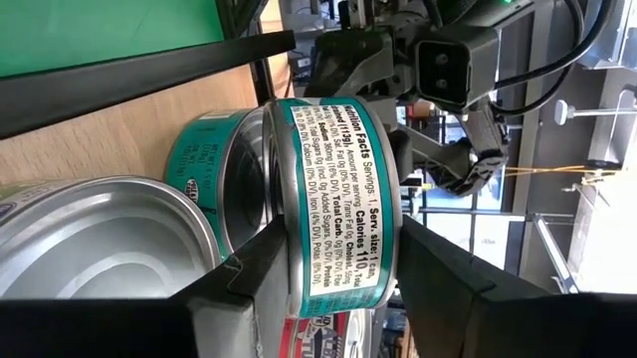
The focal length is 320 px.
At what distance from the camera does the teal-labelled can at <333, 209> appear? 93 mm
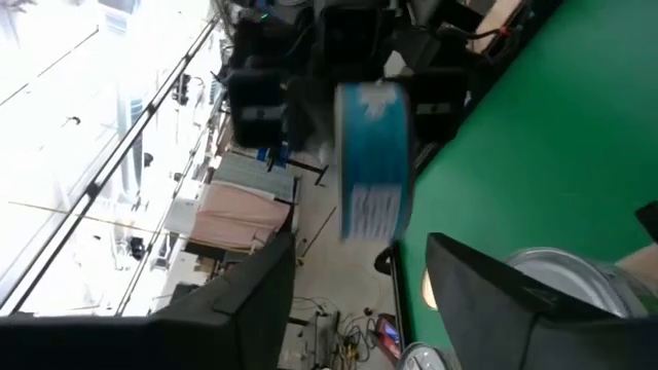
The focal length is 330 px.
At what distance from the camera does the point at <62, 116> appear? 3135 mm
